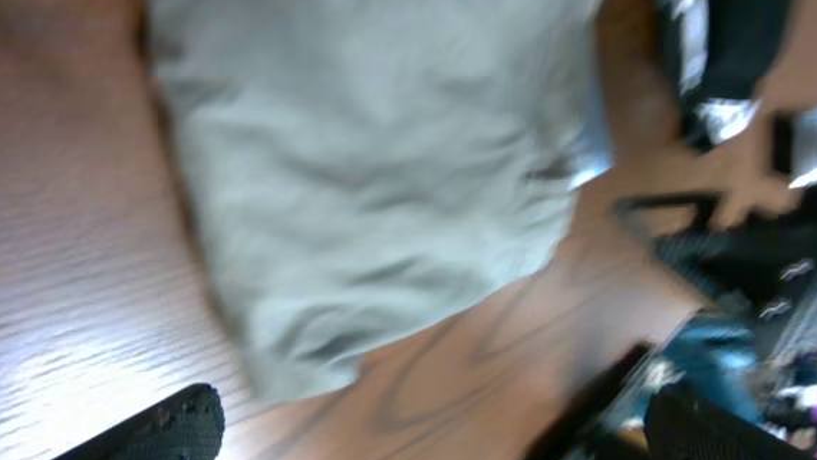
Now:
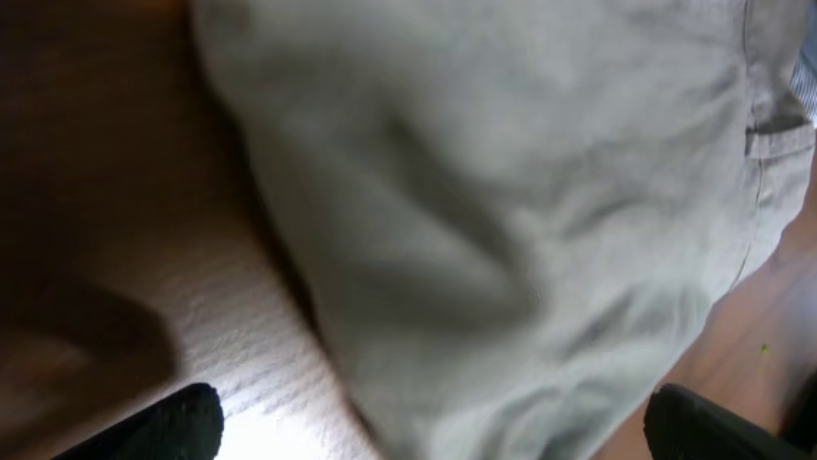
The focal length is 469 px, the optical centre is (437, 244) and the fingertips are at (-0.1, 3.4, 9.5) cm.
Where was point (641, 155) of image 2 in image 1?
[434, 172]
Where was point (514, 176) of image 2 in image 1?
[336, 167]
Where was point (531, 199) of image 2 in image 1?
[343, 182]
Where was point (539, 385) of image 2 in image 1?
[334, 300]
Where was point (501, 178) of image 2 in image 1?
[326, 166]
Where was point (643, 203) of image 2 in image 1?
[428, 202]
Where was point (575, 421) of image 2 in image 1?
[355, 330]
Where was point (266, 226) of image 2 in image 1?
[175, 168]
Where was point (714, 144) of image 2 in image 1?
[492, 176]
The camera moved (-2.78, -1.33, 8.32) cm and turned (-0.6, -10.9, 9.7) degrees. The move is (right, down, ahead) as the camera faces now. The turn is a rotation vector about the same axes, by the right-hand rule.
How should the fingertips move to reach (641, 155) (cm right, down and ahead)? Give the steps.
Same point in image 1: (434, 172)
Lens distortion: small
With the camera's turn undone = (434, 172) rotated by (0.6, 10.9, -9.7) degrees = (511, 160)
Disparity in x = 511 - 641 = -130 px
Pixels from centre = 511 - 437 = 74 px
Depth = (focal length * move right - pixels from centre * move ahead) / disparity = (469 * (-2.78) - 74 * 8.32) / (-130) = (-1303.82 - 615.68) / (-130) = -1919.5 / (-130) = 14.8 cm
Right of the camera = (x - centre x) * depth / focal length = (641 - 437) * 14.8 / 469 = 6.4 cm
Down from the camera = (y - centre y) * depth / focal length = (155 - 244) * 14.8 / 469 = -2.8 cm
Offset = (right, down, depth) - fingertips = (6.4, -2.8, 14.8) - (-0.1, 3.4, 9.5) = (6.5, -6.2, 5.3) cm
Would the fingertips close on that exact spot? no
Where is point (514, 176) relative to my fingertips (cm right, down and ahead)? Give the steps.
Same point in image 1: (336, 167)
Lens distortion: small
With the camera's turn undone = (336, 167) rotated by (0.6, 10.9, -9.7) degrees = (415, 174)
Disparity in x = 415 - 514 = -99 px
Pixels from centre = 415 - 437 = -22 px
Depth = (focal length * move right - pixels from centre * move ahead) / disparity = (469 * (-2.78) - (-22) * 8.32) / (-99) = (-1303.82 - (-183.04)) / (-99) = -1120.78 / (-99) = 11.3 cm
Right of the camera = (x - centre x) * depth / focal length = (514 - 437) * 11.3 / 469 = 1.9 cm
Down from the camera = (y - centre y) * depth / focal length = (176 - 244) * 11.3 / 469 = -1.6 cm
Offset = (right, down, depth) - fingertips = (1.9, -1.6, 11.3) - (-0.1, 3.4, 9.5) = (2.0, -5.0, 1.8) cm
Would the fingertips close on that exact spot? no
